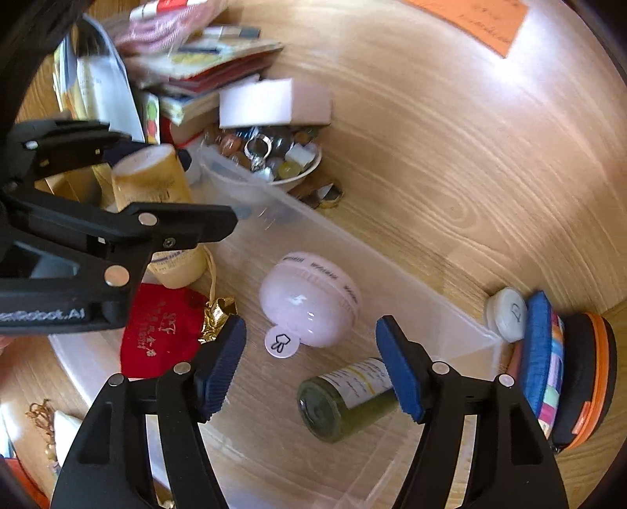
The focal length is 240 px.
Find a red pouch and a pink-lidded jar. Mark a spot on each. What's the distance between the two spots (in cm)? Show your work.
Red pouch: pixel (164, 327), depth ≈ 13.1 cm
Pink-lidded jar: pixel (312, 301), depth ≈ 12.2 cm
Gap across the image ≈ 9.7 cm
Depth gap = 13.1 - 12.2 = 0.9 cm
Total distance = √(gap across the image² + depth gap²) = √(9.7² + 0.9²) = 9.7 cm
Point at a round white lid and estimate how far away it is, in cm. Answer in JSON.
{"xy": [281, 343], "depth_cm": 13.1}
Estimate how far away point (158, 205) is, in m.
0.077
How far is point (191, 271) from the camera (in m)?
0.157
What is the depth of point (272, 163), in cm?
18.3
